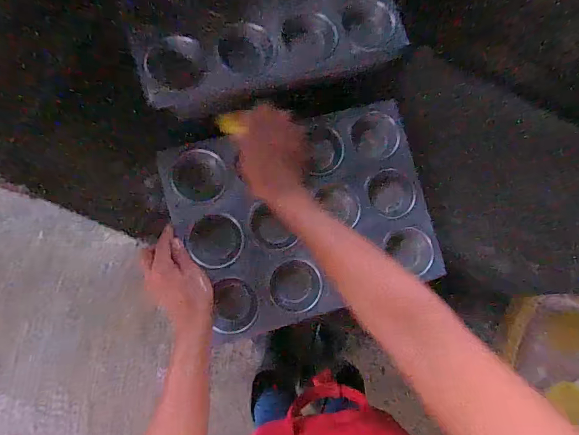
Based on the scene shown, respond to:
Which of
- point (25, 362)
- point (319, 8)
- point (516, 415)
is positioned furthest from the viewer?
point (25, 362)

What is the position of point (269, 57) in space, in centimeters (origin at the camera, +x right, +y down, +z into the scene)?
(-2.4, -20.1, 45.7)

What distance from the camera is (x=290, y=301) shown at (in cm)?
47.2

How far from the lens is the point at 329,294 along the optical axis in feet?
1.516

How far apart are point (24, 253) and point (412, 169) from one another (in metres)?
1.266

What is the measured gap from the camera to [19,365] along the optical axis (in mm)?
1170

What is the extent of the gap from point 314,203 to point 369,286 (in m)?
0.160

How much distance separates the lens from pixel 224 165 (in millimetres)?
482

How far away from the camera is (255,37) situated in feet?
1.497

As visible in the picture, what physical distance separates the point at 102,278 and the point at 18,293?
244 millimetres

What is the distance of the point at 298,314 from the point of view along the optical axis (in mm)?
467

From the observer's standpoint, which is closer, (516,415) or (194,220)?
(516,415)

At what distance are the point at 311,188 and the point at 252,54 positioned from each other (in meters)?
0.185

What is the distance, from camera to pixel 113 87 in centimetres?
45.4

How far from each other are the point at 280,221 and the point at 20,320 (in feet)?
3.723

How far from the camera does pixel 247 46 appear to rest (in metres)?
0.456

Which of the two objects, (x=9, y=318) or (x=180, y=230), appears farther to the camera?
(x=9, y=318)

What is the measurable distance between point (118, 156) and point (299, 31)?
0.916ft

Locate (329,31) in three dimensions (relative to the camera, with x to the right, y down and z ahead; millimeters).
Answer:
(53, -240, 463)

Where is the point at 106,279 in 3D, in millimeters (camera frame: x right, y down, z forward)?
(-596, 204, 1236)

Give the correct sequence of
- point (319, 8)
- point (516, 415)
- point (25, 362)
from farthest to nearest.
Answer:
point (25, 362), point (319, 8), point (516, 415)

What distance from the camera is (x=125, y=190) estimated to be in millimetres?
488

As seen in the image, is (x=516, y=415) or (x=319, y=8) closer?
(x=516, y=415)
